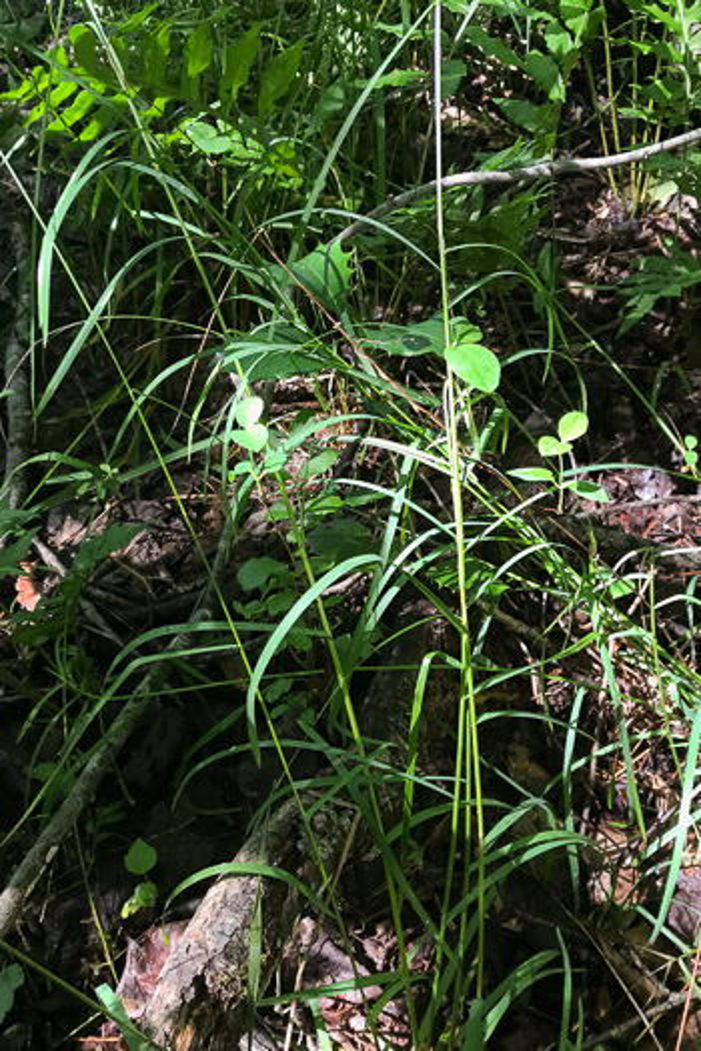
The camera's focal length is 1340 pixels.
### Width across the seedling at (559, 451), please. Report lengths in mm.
Best guess: 77 mm.

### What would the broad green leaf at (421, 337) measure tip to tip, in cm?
Somewhere around 9.5 cm.

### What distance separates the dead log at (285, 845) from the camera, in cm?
Looks like 110.8 cm.

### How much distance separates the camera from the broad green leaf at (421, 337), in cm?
Its depth is about 122.7 cm.

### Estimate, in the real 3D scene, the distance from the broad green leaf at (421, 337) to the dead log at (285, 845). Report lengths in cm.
I'd say 46.8 cm.

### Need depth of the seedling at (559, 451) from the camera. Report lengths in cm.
Around 110.3 cm.

